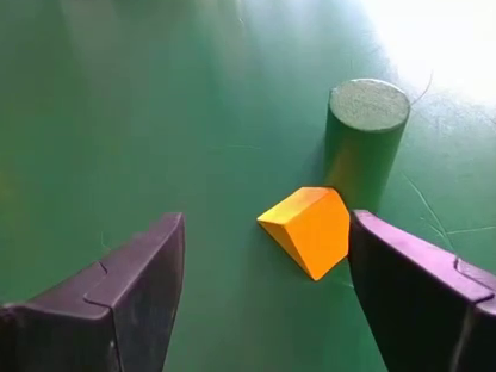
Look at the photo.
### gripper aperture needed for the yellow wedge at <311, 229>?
3.3 cm

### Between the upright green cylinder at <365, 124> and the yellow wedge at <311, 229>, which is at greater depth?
the yellow wedge

